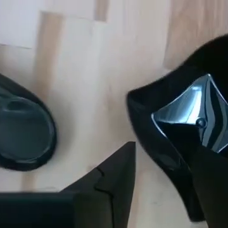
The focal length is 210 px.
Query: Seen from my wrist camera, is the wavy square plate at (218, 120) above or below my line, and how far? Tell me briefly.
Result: Offset is 0.9 centimeters up.
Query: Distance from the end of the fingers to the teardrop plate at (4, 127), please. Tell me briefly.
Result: approx 9.9 centimeters
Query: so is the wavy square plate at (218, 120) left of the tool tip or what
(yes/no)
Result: No.
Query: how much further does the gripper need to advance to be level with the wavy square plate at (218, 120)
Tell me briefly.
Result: Close to 2.1 centimeters.
